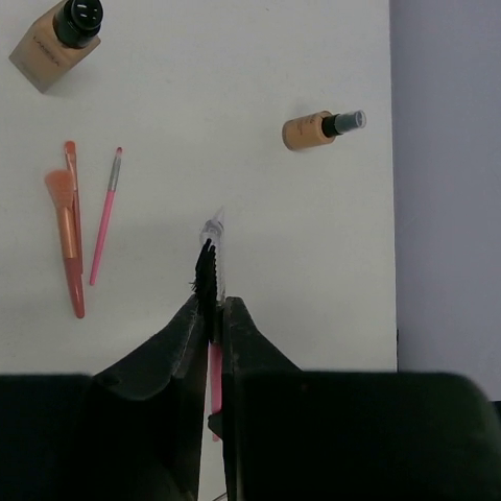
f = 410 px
### Making a collage where they overlap and the real depth order is kept, which of the small round tan bottle at (316, 129) or the square tan bottle at (62, 37) goes behind?
the small round tan bottle

### If I'm facing the camera, should I look to my left or right of the square tan bottle at (62, 37) to find the small round tan bottle at (316, 129)?
left

### Pushing the small round tan bottle at (316, 129) over toward the square tan bottle at (62, 37): right or left, camera view?
left

### If the arm drove the camera straight at either of the square tan bottle at (62, 37) or the small round tan bottle at (316, 129) at the same speed, which would leave more time to stop before impact?
the small round tan bottle

### Rotating the image by a half turn, which half holds the thin pink brush at (117, 159), right or left?
right

